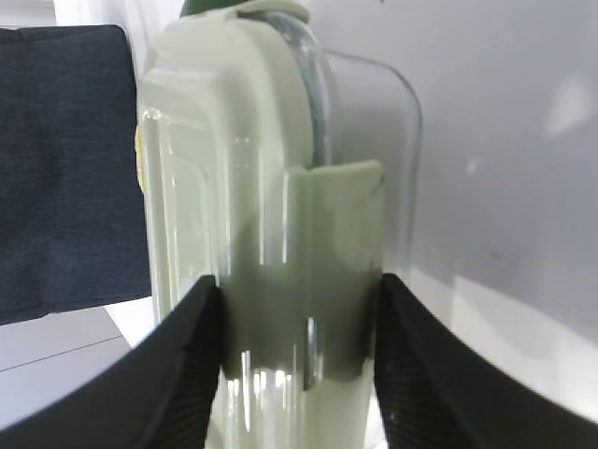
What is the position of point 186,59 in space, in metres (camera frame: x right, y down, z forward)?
(-0.029, -0.038, 0.117)

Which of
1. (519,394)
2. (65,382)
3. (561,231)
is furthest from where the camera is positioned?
(65,382)

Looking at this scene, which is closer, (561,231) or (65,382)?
(561,231)

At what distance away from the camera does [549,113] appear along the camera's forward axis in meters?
0.101

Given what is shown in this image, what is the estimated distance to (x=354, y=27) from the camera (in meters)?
0.150

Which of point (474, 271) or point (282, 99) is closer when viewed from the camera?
point (282, 99)

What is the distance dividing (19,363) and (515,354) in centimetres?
128.1

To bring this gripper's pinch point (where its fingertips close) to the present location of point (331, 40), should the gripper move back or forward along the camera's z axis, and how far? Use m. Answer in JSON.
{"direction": "forward", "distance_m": 0.040}

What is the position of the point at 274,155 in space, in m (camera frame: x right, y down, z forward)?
(-0.005, -0.010, 0.091)

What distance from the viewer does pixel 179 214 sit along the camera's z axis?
139mm

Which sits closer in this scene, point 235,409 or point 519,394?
point 519,394

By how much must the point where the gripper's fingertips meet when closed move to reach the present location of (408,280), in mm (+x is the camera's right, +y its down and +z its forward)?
(36, -2, 25)

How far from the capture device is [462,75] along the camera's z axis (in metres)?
0.118

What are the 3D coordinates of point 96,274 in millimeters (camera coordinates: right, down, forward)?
(-168, 55, 381)

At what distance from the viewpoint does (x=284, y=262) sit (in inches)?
3.74

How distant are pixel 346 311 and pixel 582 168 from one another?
2.29 inches

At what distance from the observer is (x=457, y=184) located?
125 mm

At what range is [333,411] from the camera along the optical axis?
0.109m

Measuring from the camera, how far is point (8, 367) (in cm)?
109.5

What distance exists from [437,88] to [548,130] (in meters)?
0.033

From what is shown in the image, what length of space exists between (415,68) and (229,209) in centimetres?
7.0

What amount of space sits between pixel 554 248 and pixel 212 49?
91 mm

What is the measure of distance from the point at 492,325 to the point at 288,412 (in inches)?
2.28

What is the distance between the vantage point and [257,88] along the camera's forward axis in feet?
0.306

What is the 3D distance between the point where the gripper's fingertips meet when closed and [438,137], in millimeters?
60

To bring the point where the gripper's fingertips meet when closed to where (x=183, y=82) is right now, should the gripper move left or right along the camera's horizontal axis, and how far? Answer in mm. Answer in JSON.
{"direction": "left", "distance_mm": 28}

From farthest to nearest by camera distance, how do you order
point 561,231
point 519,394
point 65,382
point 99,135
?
point 65,382, point 99,135, point 561,231, point 519,394
